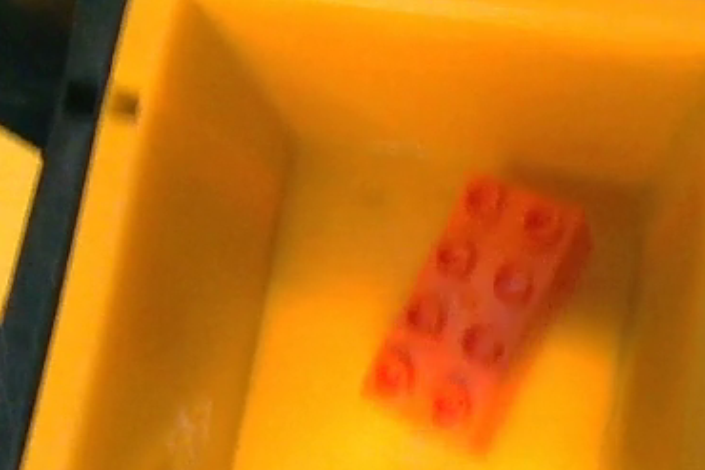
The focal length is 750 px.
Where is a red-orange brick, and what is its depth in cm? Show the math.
Location: (475, 309)
Opposite edges: (423, 414), (541, 195)
Apparent span = √((541 − 423)² + (414 − 195)²) = 249 px
Physical span ≈ 6.0 cm
Depth = focal length × physical span ÷ apparent span = 750 × 6.0 ÷ 249 = 18.1 cm
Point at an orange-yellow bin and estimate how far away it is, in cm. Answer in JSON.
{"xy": [237, 248], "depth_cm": 18.3}
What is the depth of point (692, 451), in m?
0.120
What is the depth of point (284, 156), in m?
0.203
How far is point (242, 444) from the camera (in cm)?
20.2
